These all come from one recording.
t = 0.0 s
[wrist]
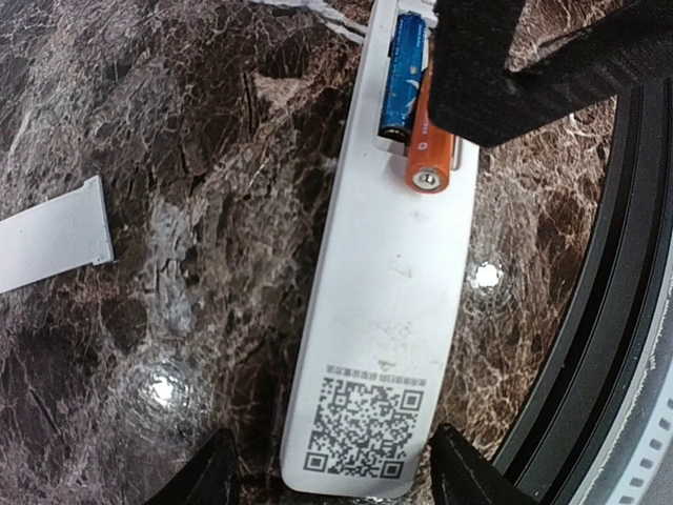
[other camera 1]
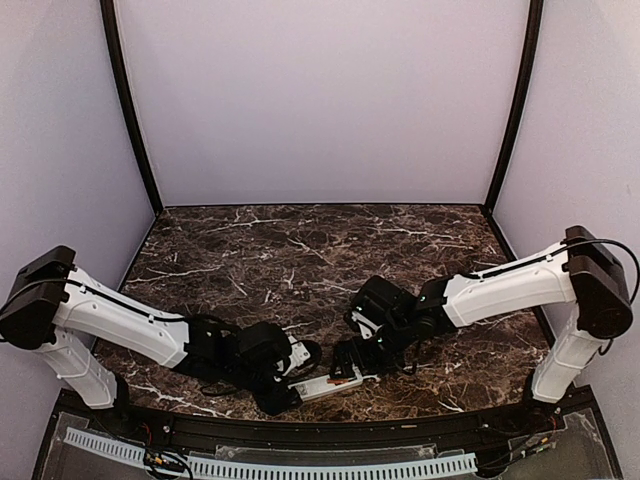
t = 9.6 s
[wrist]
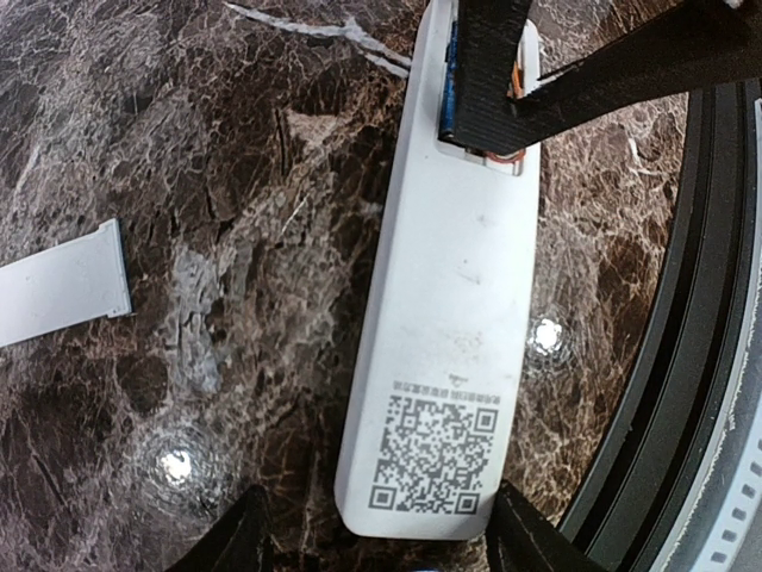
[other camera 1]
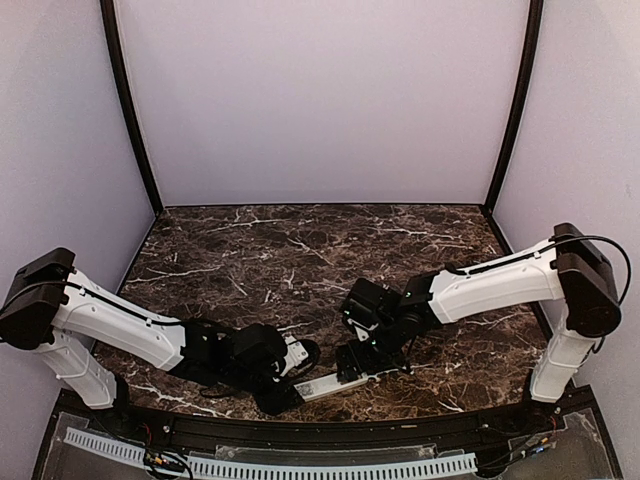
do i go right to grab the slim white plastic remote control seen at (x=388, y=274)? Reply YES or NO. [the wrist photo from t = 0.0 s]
YES.

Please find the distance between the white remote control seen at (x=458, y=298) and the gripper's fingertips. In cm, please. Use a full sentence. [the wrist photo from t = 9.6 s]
The straight-line distance between the gripper tips and the white remote control seen at (x=458, y=298) is 5.5 cm.

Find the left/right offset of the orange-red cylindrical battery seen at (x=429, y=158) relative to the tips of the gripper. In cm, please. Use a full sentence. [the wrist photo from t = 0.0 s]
Measured left/right from the fingertips, the orange-red cylindrical battery seen at (x=429, y=158) sits 1.9 cm to the right.

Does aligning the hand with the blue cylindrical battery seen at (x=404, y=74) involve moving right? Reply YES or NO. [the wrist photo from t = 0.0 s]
YES.

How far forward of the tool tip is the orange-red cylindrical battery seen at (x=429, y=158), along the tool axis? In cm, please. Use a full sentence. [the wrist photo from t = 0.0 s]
Depth-wise, along the approach, the orange-red cylindrical battery seen at (x=429, y=158) lies in front of the fingers by 1.4 cm.

